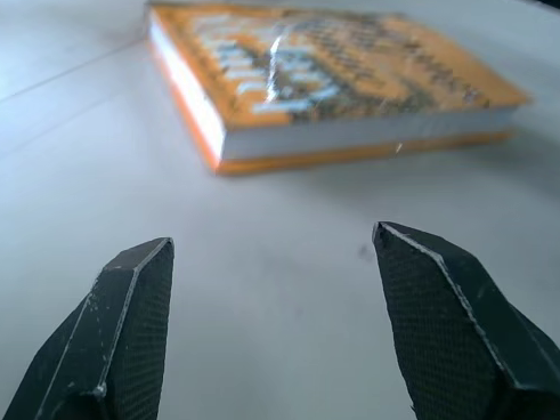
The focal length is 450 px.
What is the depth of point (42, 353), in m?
0.065
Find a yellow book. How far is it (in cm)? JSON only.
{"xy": [325, 75], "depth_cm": 27.3}
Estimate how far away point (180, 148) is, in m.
0.252
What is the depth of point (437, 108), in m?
0.271
